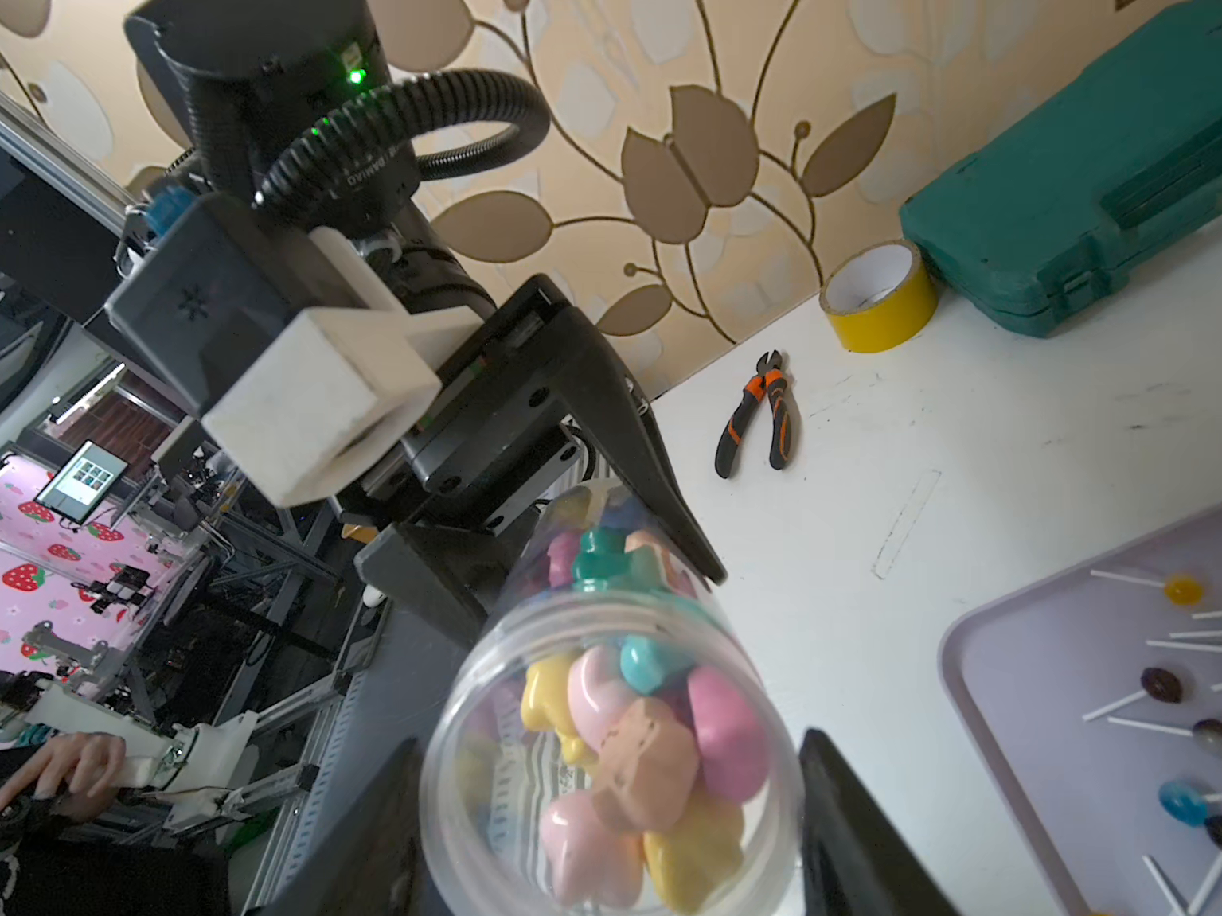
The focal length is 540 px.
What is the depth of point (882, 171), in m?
0.583
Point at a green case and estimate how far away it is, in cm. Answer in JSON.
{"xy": [1208, 107], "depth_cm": 34.7}
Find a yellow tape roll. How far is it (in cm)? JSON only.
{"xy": [879, 326], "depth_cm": 46.9}
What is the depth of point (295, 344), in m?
0.098
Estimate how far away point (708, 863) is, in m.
0.093
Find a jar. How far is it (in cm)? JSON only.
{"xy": [614, 777], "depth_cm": 9.5}
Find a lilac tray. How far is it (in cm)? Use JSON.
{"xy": [1044, 654], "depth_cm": 28.9}
